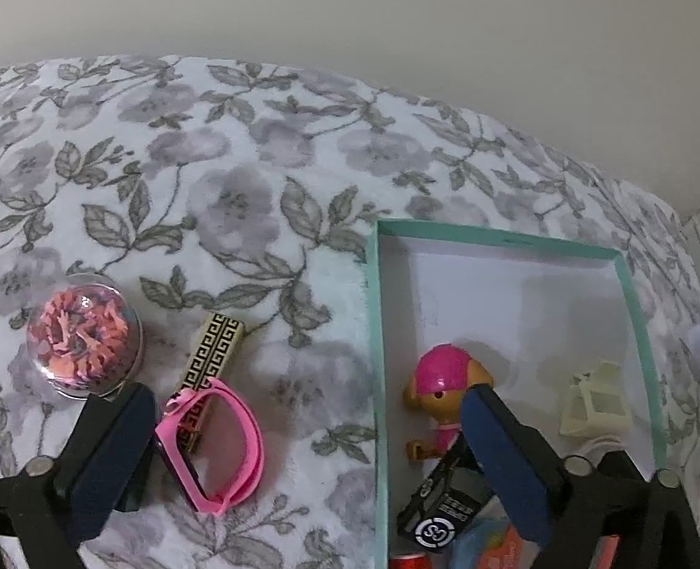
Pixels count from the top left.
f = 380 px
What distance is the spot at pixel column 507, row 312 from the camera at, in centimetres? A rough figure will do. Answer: roughly 24 centimetres
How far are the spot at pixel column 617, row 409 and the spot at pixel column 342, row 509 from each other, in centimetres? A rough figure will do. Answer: roughly 19 centimetres
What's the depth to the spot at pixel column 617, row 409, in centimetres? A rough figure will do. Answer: roughly 20 centimetres
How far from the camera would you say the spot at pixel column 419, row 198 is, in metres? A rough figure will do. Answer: roughly 0.28 metres
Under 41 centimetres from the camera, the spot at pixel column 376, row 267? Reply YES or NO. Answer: YES
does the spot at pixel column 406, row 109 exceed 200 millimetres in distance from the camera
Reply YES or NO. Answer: YES
